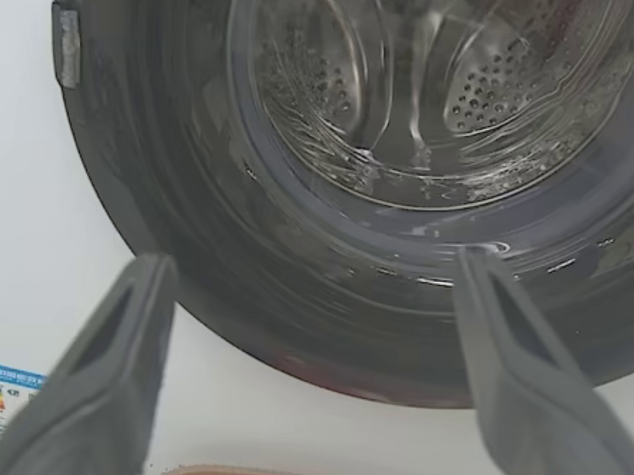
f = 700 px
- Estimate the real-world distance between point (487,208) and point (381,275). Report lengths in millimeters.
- ~101 mm
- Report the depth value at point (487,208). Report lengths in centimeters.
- ~53.9 cm
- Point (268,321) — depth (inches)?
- ~20.1 in
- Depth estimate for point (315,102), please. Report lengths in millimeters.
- ~499 mm
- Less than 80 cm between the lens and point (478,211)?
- yes
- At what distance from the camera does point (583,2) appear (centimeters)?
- ~44.6 cm
